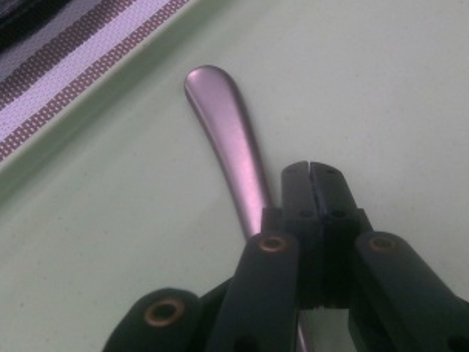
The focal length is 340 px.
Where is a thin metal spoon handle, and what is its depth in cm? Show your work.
Pixel: (213, 96)
Edges: (216, 155), (253, 139)
Span in the image = √((253 - 216)² + (155 - 139)²) = 40 px
Physical span ≈ 1.4 cm
Depth = focal length · physical span / span in the image = 340 · 1.4 / 40 = 11.9 cm
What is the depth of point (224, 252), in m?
0.111
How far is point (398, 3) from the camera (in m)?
0.144
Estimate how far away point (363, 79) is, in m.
0.132
